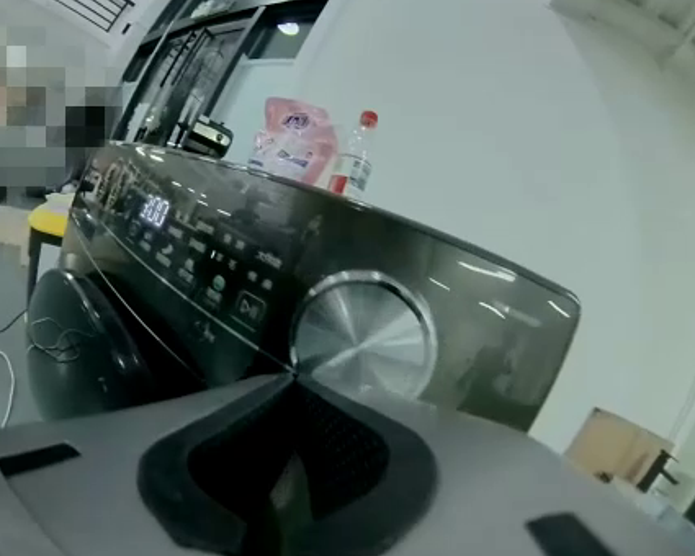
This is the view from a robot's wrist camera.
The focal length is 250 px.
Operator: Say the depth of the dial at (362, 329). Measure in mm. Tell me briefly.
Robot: 124 mm.
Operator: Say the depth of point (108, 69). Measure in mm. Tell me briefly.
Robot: 1765 mm.
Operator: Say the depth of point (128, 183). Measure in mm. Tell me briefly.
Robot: 169 mm.
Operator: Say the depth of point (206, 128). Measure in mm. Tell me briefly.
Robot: 763 mm.
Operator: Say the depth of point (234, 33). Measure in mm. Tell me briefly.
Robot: 1489 mm.
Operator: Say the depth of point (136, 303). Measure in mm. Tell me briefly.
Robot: 150 mm.
